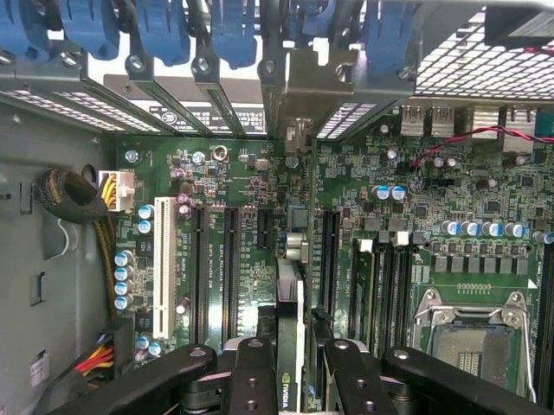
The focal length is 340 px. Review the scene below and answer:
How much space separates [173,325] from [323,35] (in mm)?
186

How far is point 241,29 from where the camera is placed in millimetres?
90

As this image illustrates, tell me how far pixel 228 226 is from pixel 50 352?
0.371 ft

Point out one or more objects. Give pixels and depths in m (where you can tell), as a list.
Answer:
- gpu (291, 345)
- green motherboard (216, 199): 0.214 m
- empty CPU socket (472, 333): 0.218 m

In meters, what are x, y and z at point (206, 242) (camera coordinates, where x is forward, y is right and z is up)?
(0.214, -0.044, -0.020)

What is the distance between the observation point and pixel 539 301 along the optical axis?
8.62 inches

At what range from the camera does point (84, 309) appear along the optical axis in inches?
7.66

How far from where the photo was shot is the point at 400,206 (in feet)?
0.70

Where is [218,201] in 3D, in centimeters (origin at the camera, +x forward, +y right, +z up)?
(21.4, -3.6, 0.6)

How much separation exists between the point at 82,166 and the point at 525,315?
0.28 meters

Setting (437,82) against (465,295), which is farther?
(465,295)

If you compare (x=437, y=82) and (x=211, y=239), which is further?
(x=211, y=239)

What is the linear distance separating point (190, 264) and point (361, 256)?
108mm

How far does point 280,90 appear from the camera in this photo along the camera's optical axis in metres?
0.11

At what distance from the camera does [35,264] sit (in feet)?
0.51

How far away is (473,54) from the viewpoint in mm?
120

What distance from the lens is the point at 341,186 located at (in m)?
0.21

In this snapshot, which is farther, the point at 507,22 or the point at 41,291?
the point at 41,291
